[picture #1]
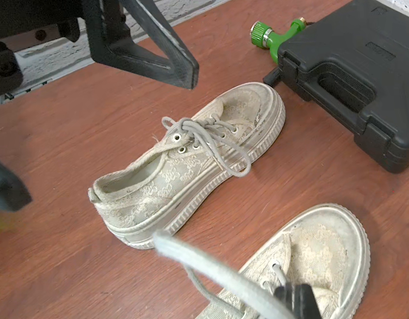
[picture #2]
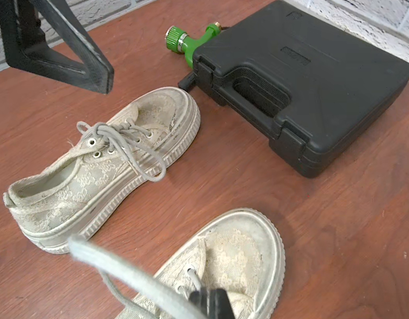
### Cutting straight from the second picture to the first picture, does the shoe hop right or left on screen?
right

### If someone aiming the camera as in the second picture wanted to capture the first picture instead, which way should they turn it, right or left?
left

